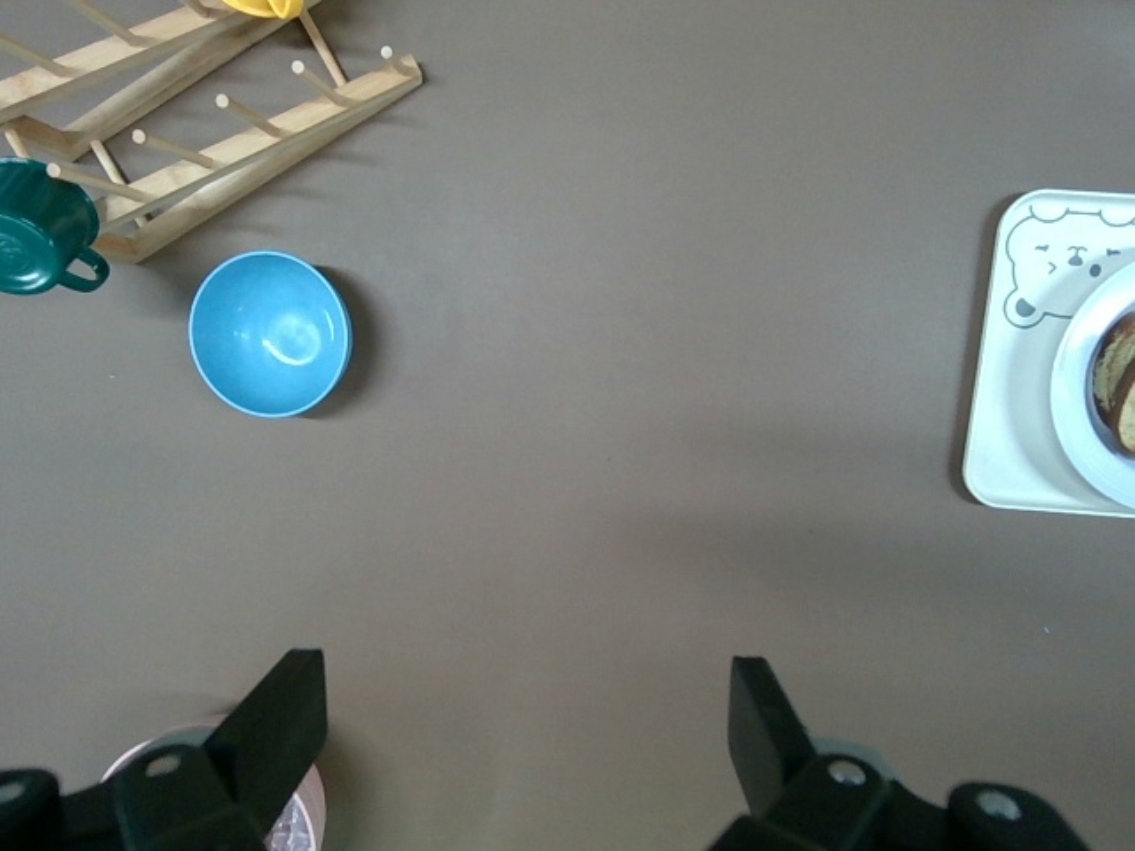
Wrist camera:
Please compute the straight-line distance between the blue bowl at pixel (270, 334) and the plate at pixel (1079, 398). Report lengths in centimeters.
roughly 69.3 cm

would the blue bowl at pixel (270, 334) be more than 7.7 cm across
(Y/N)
Y

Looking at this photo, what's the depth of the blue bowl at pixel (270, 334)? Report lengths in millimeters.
roughly 598 mm

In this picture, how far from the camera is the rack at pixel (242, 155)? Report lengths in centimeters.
roughly 54.2 cm

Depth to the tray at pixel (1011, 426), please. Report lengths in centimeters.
roughly 59.0 cm

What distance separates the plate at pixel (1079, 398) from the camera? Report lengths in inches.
roughly 22.6 in

